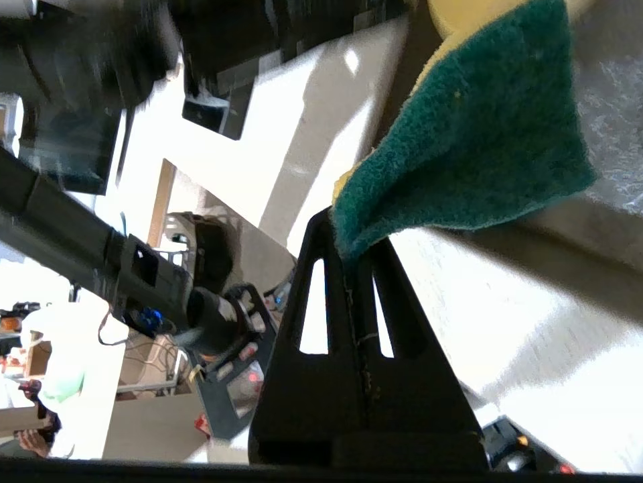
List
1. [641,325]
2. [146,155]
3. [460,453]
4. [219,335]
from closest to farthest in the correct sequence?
[460,453] → [641,325] → [219,335] → [146,155]

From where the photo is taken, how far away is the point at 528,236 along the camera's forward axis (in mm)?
351

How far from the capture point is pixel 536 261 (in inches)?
12.80

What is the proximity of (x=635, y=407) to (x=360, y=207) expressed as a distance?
0.840ft

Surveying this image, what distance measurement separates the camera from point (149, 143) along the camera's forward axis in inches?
44.35

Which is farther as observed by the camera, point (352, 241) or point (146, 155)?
point (146, 155)

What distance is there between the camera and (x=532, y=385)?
0.304 meters

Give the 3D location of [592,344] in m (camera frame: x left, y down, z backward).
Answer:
(-0.171, 0.065, -0.277)

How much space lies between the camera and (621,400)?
262 millimetres

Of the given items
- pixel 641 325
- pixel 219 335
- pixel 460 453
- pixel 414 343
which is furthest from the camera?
pixel 219 335

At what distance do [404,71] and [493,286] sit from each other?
0.250 metres

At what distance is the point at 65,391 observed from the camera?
1.431 metres

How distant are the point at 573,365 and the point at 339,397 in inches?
10.69

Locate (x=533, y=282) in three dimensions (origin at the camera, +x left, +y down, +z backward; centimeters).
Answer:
(-14.9, 2.8, -30.9)

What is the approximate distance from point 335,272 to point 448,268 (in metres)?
0.286

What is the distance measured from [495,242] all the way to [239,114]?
1.644ft

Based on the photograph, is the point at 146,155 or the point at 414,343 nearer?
the point at 414,343

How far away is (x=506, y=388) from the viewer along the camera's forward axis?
319 mm

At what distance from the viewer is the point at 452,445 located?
67mm

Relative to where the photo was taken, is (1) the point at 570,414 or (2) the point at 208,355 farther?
(2) the point at 208,355

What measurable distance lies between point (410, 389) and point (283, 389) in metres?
0.023

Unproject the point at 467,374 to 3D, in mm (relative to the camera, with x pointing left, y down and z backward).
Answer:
(-115, 105, -345)

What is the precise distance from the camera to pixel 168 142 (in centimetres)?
99.1
